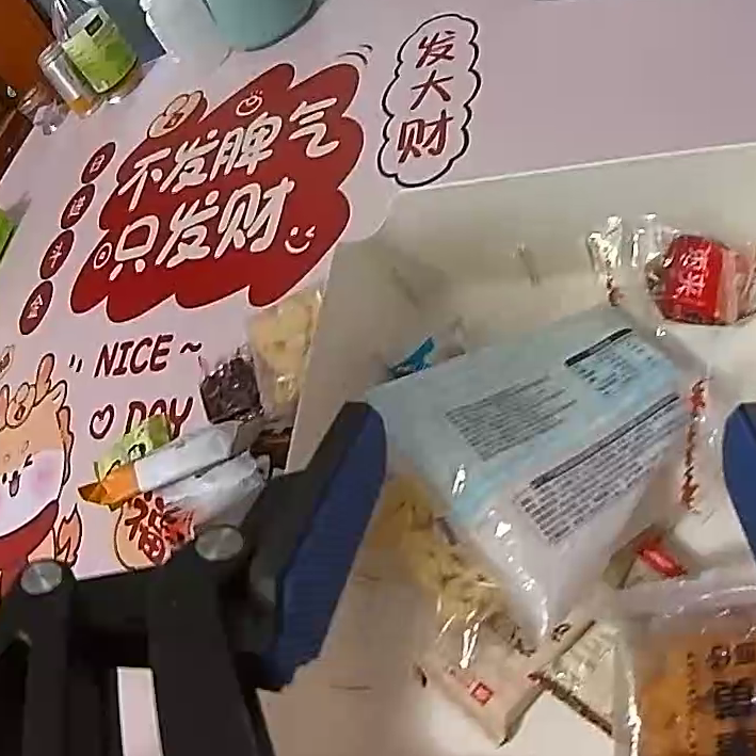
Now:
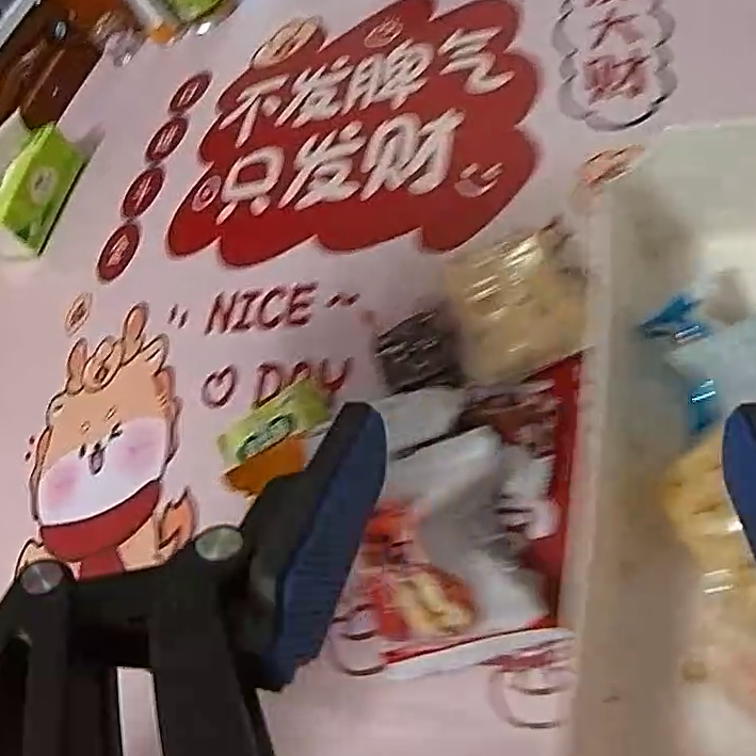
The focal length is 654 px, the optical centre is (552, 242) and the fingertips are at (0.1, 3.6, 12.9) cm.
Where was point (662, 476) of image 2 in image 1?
[392, 499]
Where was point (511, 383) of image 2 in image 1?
[285, 417]
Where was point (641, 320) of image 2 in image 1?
[396, 362]
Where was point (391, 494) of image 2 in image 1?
[185, 505]
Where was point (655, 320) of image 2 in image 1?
[404, 362]
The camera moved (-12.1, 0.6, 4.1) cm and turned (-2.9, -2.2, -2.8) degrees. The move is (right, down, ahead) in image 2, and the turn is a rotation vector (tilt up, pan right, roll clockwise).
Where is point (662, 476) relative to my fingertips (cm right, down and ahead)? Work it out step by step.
In image 1: (392, 499)
Lens distortion: too large to triangulate
Depth by eye ≈ 27.0 cm
Right of the camera ≈ 4.8 cm
Down from the camera ≈ 10.2 cm
Offset = (right, down, depth) − fingertips = (4.8, 10.2, 27.0) − (0.1, 3.6, 12.9) = (4.7, 6.6, 14.1) cm
Would closing now pinch that exact spot? no
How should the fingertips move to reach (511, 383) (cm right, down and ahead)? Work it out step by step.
In image 1: (285, 417)
Lens distortion: too large to triangulate
Depth by eye ≈ 32.8 cm
Right of the camera = (x − centre x) × depth ÷ focal length = (511 − 552) × 32.8 ÷ 654 = -2.1 cm
Down from the camera = (y − centre y) × depth ÷ focal length = (383 − 242) × 32.8 ÷ 654 = 7.1 cm
Offset = (right, down, depth) − fingertips = (-2.1, 7.1, 32.8) − (0.1, 3.6, 12.9) = (-2.2, 3.5, 19.9) cm
Would closing now pinch that exact spot? no
